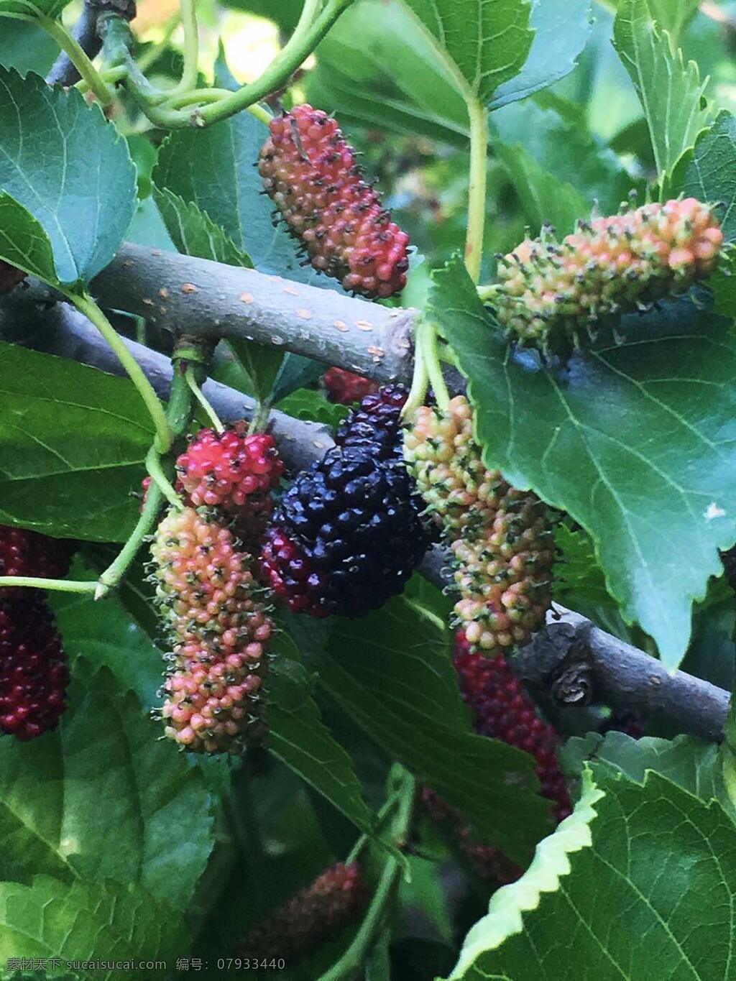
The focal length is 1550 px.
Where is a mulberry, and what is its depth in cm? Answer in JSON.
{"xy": [483, 529], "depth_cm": 15.3}
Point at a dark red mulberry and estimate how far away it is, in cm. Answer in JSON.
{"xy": [333, 203], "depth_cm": 18.0}
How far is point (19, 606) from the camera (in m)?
0.19
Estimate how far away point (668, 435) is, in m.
0.16
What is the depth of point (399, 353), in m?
0.17
